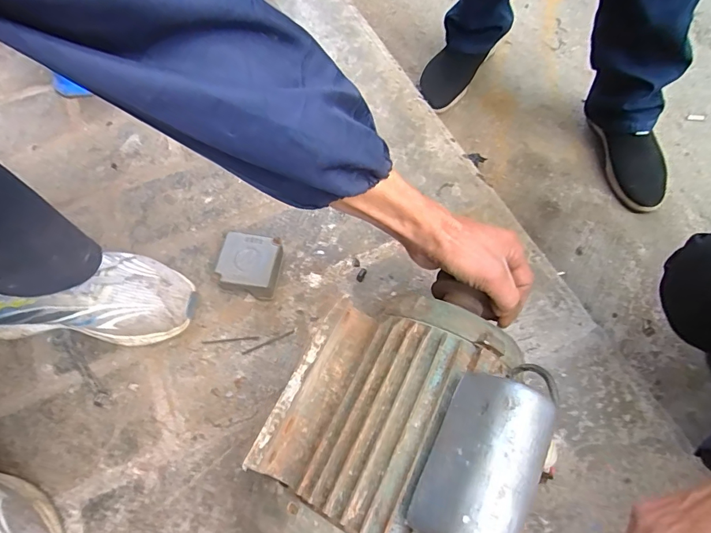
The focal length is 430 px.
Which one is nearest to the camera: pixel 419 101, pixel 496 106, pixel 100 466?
pixel 100 466

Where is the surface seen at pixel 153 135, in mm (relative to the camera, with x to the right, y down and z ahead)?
(-312, -202, 672)

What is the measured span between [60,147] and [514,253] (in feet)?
2.205

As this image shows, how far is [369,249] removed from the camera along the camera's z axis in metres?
0.577

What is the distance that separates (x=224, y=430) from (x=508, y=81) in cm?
86.8

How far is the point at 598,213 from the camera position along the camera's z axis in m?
0.789

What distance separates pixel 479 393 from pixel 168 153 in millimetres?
574

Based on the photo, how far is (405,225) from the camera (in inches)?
14.82

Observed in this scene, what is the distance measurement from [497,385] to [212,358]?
351mm

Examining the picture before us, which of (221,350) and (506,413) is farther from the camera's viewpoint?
(221,350)

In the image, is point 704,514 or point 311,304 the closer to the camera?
point 704,514

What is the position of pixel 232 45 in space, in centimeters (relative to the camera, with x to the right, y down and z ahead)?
(-7.9, -14.2, 27.8)

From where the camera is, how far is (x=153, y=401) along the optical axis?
19.75 inches

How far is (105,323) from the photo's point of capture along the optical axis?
485 mm

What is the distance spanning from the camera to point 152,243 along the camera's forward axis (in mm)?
591

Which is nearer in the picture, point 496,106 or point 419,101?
point 419,101

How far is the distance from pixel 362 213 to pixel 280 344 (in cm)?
23.0

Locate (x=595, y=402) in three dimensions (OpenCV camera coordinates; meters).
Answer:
(0.272, 0.154, 0.491)

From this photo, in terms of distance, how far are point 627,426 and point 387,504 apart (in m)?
0.335

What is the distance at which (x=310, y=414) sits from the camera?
35.5 cm

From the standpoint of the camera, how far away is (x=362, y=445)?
12.40 inches

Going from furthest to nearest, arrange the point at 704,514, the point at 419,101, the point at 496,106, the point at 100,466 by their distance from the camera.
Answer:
1. the point at 496,106
2. the point at 419,101
3. the point at 100,466
4. the point at 704,514

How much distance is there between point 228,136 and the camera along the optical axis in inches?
10.58
